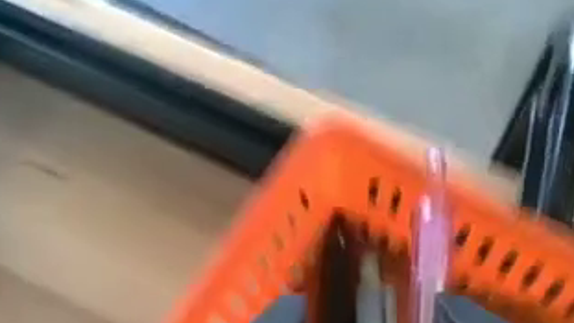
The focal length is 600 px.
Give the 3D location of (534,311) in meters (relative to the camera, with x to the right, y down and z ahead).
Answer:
(0.068, 0.041, 0.159)

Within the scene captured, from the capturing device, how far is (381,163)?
163 mm

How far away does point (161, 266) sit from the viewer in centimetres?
21.1

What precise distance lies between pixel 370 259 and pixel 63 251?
0.362 ft

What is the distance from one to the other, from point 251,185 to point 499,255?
9.9 cm

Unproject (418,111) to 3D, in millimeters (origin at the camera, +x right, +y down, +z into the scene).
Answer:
(140, -52, 638)

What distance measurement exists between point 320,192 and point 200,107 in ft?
0.216

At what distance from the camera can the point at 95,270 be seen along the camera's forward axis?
0.213 metres

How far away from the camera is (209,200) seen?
0.221 metres

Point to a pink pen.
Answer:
(429,298)

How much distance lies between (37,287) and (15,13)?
0.104 meters

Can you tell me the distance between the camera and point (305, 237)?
178 millimetres

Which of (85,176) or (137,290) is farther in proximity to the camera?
(85,176)

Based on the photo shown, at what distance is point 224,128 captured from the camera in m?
0.214

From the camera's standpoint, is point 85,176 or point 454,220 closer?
point 454,220

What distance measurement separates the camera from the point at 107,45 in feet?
0.736

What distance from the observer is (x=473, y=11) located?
0.687 meters

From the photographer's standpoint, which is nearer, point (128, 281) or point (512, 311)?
point (512, 311)
